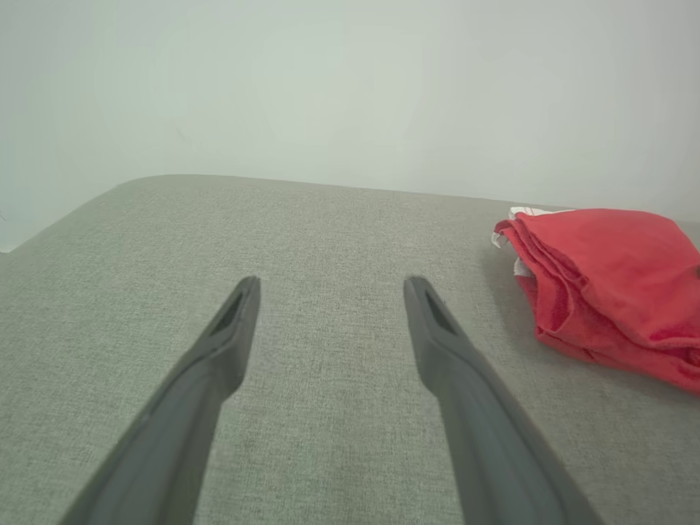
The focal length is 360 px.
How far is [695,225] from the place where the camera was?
489 millimetres

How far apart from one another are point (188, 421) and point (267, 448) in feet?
0.451

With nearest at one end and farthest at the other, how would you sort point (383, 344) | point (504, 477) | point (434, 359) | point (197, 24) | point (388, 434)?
point (504, 477)
point (434, 359)
point (388, 434)
point (383, 344)
point (197, 24)

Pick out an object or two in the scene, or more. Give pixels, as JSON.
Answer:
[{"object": "garment", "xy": [619, 284]}]

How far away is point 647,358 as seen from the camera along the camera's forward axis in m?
0.214

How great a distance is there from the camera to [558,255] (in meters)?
0.237

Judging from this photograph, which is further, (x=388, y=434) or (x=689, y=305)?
(x=689, y=305)

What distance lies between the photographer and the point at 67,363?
206 millimetres

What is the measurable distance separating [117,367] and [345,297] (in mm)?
161

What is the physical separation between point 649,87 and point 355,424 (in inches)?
28.40

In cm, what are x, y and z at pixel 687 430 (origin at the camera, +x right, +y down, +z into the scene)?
(20.6, 10.2, 20.9)

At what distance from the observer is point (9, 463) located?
15.8 cm

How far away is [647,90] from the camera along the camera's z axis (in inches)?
22.96

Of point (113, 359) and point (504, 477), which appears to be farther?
point (113, 359)

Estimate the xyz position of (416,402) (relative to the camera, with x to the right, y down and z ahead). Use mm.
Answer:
(40, 84, 207)

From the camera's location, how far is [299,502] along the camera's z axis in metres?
0.164

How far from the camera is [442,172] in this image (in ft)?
2.137

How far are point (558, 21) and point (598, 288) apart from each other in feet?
1.720
